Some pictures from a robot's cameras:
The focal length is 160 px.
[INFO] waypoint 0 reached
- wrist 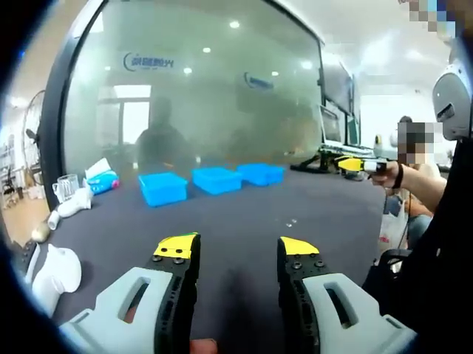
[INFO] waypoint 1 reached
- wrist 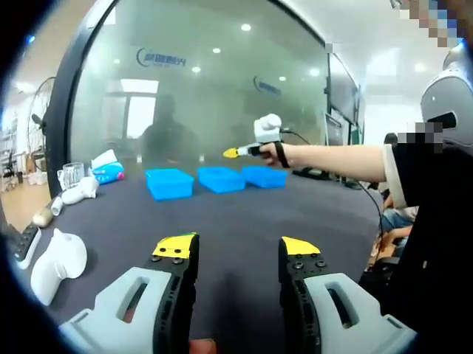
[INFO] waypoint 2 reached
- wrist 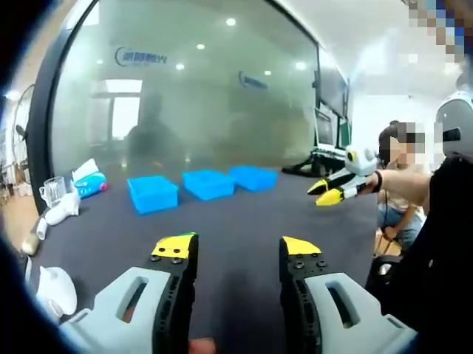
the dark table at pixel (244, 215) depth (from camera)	37 centimetres.
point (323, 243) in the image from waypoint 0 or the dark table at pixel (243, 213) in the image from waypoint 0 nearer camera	Point (323, 243) in the image from waypoint 0.
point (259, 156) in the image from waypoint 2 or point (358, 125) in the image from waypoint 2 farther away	Point (358, 125) in the image from waypoint 2.
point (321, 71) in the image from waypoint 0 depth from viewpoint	64 centimetres.
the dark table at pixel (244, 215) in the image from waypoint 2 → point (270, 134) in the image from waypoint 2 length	74 centimetres.
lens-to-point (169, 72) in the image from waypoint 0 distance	54 centimetres.
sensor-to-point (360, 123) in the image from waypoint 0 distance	181 centimetres.
